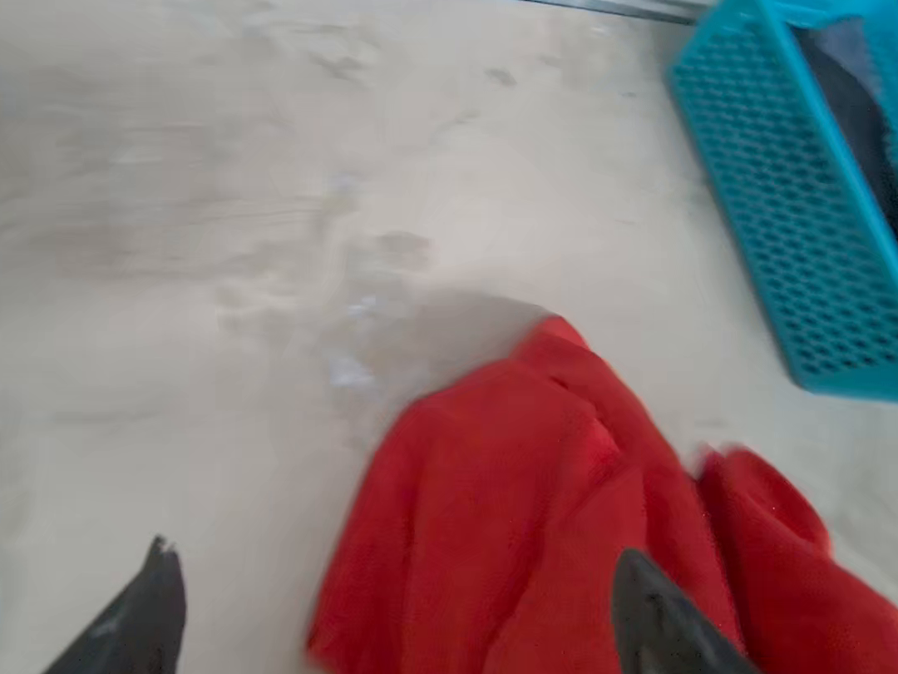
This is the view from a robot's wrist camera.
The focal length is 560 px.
Sideways move to line up with the teal plastic basket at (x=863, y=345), please.

right: 0.323 meters

how far do the fingers have to go forward to get to the teal plastic basket

0.250 meters

